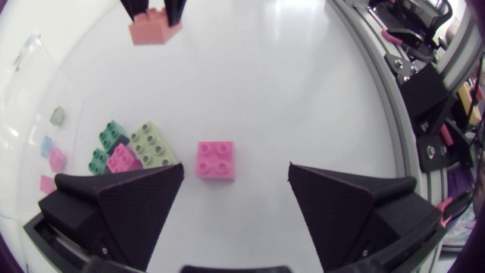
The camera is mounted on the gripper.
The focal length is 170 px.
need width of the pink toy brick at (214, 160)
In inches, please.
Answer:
1.2 inches.
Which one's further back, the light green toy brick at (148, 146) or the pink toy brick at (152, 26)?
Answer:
The light green toy brick.
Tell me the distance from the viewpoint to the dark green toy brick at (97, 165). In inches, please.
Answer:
5.8 inches.
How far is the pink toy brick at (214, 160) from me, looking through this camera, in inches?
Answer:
5.5 inches.
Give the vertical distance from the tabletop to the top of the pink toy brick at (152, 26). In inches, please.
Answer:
4.4 inches.
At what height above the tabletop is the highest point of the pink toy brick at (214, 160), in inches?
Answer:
0.9 inches.
